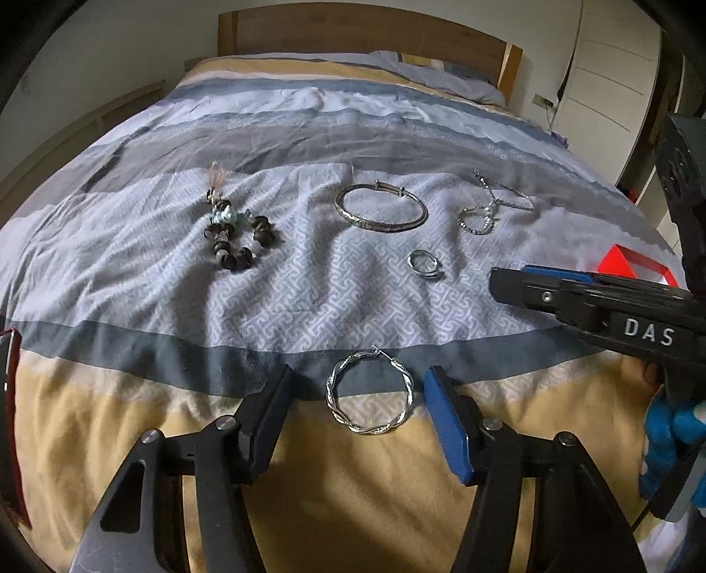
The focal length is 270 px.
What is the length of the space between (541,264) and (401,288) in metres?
0.130

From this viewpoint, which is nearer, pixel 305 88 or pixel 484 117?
pixel 305 88

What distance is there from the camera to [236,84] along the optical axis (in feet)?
2.153

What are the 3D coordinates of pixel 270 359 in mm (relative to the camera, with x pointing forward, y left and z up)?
(115, 39, -26)

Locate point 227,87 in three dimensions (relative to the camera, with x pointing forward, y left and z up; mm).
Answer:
(632, 448, 730)

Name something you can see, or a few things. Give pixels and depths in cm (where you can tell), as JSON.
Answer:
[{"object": "pillow", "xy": [441, 74], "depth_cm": 100.8}, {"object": "twisted silver hoop", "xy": [370, 392]}, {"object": "wooden headboard", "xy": [353, 31]}, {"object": "blue glove", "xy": [666, 440]}, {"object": "striped bedspread", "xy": [132, 308], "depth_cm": 11.0}]

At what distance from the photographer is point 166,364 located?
0.326ft

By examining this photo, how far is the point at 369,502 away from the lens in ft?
0.261

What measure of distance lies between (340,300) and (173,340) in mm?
87

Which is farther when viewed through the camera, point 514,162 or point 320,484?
point 514,162

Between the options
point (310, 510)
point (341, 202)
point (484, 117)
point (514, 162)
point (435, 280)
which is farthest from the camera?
point (484, 117)

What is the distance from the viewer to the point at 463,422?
7.5 centimetres

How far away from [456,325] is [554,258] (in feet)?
0.476

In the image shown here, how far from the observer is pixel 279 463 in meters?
0.087

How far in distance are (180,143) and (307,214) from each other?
0.268 m

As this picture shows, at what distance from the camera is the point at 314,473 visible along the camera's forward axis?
3.38 inches

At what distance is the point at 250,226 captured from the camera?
163 mm

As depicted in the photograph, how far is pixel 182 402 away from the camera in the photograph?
0.302 feet
